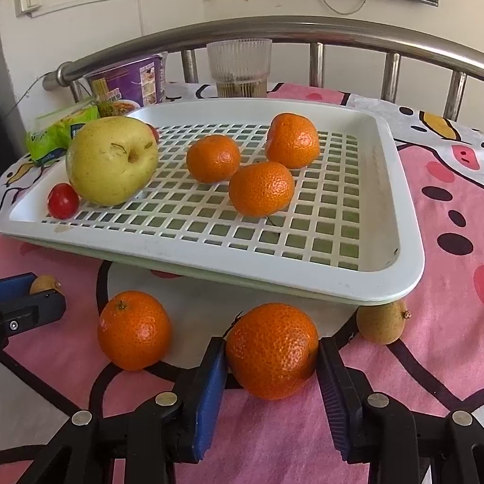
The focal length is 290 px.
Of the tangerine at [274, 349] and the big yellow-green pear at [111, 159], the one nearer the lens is the tangerine.
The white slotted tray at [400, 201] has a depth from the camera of 15.3cm.
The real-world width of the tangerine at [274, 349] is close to 3.8cm.
